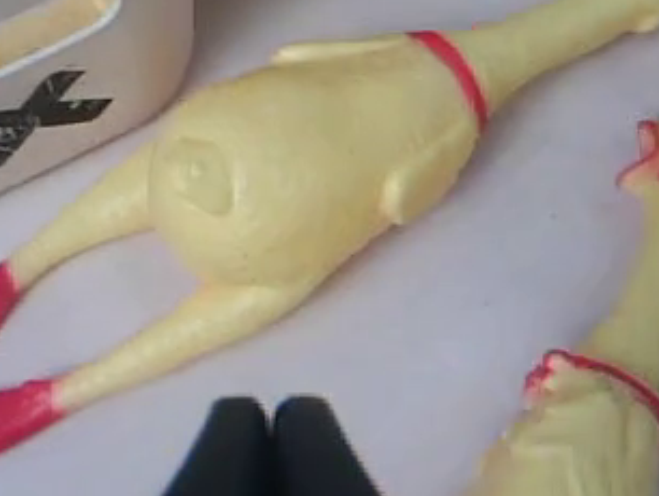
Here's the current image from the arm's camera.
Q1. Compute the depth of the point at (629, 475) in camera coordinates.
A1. about 31.5 centimetres

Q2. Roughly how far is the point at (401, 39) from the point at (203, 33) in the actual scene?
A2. about 9.7 centimetres

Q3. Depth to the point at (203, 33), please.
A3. about 44.7 centimetres

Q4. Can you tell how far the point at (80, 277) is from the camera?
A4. about 40.5 centimetres

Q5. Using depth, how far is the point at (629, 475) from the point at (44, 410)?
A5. about 19.7 centimetres

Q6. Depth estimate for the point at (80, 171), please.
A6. about 42.0 centimetres

